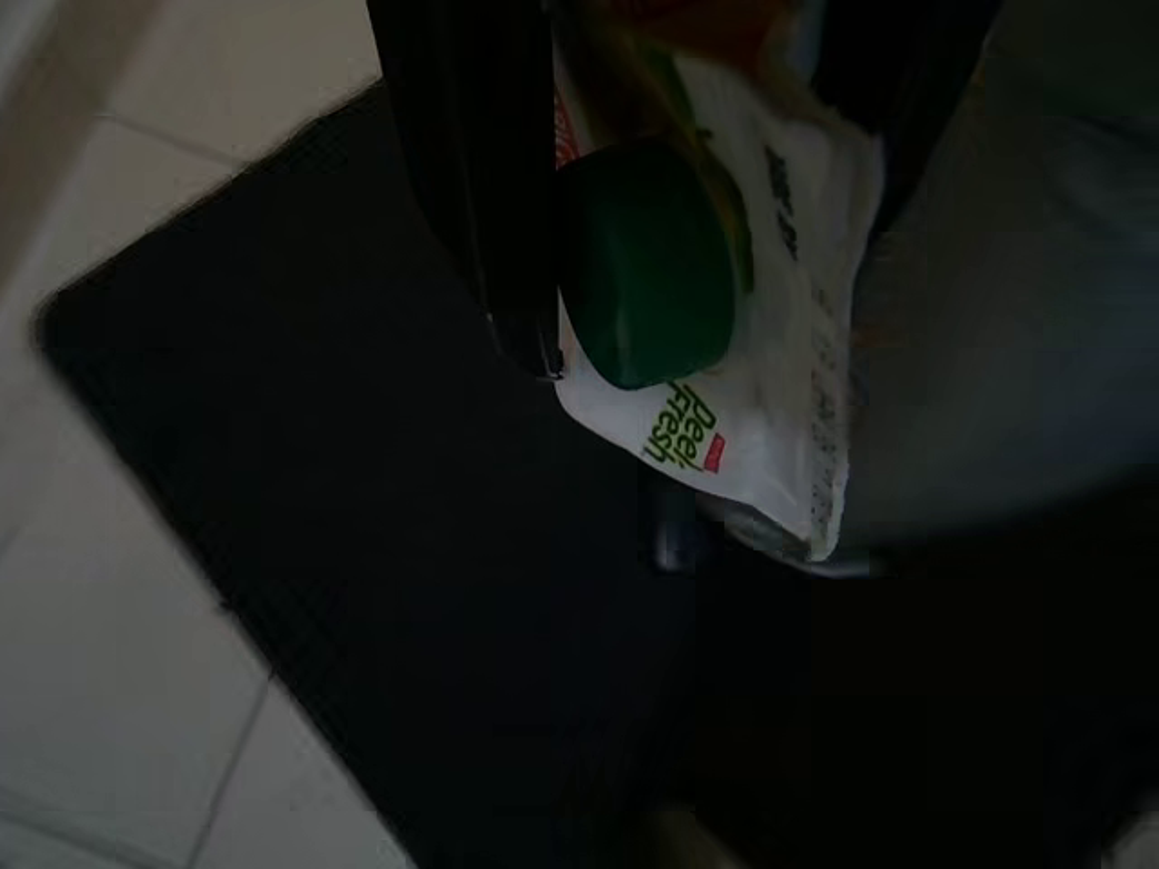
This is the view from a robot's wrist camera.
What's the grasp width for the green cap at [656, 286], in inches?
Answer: 0.8 inches.
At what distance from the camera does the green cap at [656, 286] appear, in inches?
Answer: 3.0 inches.
